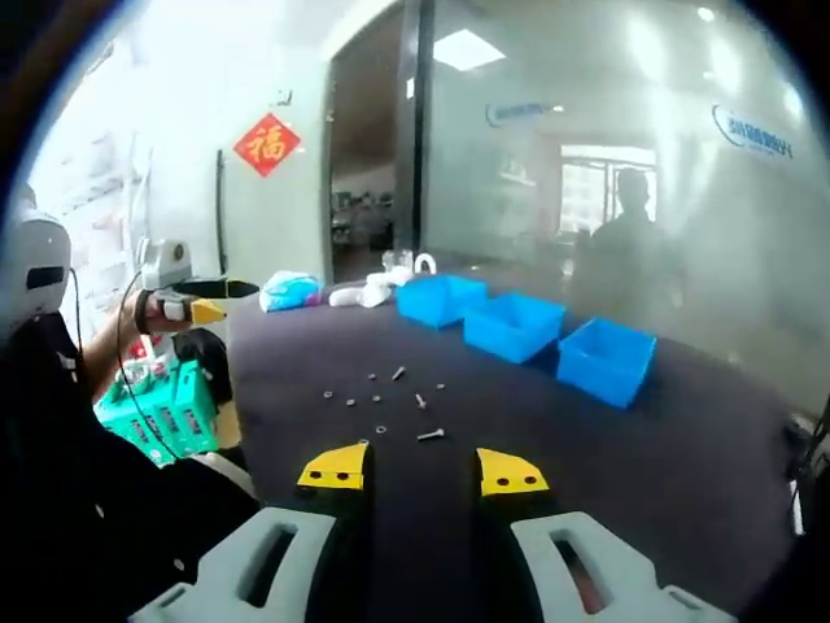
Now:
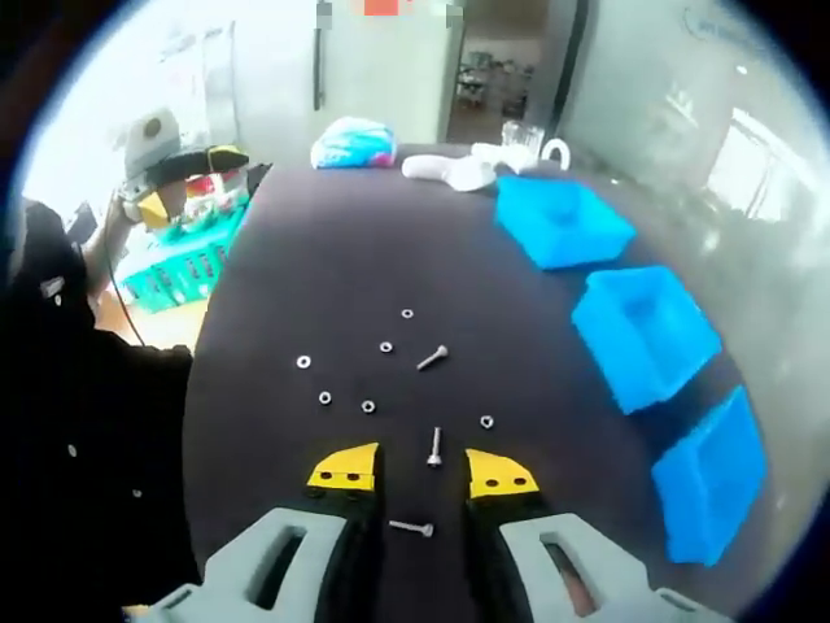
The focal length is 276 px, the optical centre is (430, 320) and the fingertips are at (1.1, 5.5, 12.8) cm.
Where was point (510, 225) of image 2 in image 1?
[410, 313]
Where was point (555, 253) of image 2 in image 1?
[442, 315]
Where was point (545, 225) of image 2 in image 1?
[432, 301]
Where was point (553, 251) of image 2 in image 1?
[440, 313]
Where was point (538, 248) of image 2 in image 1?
[432, 316]
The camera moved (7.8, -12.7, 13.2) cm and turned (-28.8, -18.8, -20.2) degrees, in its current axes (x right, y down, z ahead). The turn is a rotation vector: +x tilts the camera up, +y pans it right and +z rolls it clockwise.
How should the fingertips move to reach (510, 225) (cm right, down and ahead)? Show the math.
In image 1: (410, 313)
Lens distortion: too large to triangulate
Depth ≈ 30.6 cm
Right of the camera ≈ 9.6 cm
Down from the camera ≈ -11.4 cm
From the fingertips = (right, down, depth) − fingertips = (9.6, -11.4, 30.6) − (1.1, 5.5, 12.8) = (8.5, -16.9, 17.8) cm
Would the fingertips close on that exact spot? no
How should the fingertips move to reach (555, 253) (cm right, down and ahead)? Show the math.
In image 1: (442, 315)
Lens distortion: too large to triangulate
Depth ≈ 26.0 cm
Right of the camera ≈ 13.1 cm
Down from the camera ≈ -7.0 cm
From the fingertips = (right, down, depth) − fingertips = (13.1, -7.0, 26.0) − (1.1, 5.5, 12.8) = (12.0, -12.5, 13.2) cm
Would the fingertips close on that exact spot? no
